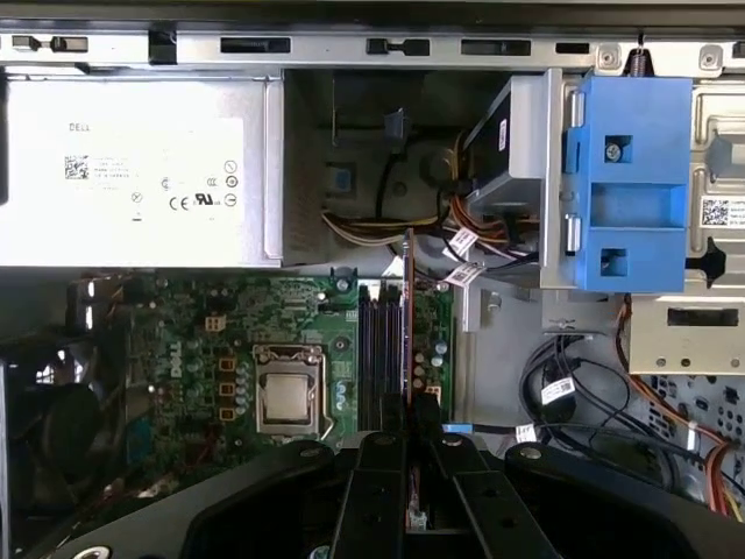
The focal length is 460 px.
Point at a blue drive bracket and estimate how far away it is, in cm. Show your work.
Pixel: (626, 169)
Endpoints: (624, 291), (629, 77)
Apparent span = sqrt((629 - 624)**2 + (291 - 77)**2) = 214 px
Physical span ~ 8.1 cm
Depth = focal length * physical span / apparent span = 460 * 8.1 / 214 = 17.4 cm
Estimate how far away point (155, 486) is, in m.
0.34
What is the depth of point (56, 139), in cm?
18.8
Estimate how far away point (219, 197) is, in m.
0.19
